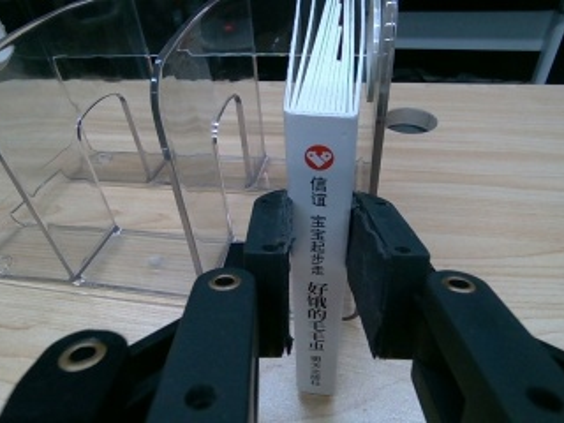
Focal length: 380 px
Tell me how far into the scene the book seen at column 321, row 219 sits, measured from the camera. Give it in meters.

about 0.095 m

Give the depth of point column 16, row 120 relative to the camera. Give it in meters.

about 0.172 m

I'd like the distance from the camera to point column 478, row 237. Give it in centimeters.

about 23.1 cm

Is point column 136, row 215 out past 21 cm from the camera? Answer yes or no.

yes

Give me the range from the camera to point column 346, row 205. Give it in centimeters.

about 9.2 cm

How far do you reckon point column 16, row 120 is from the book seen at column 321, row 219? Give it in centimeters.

about 15.6 cm

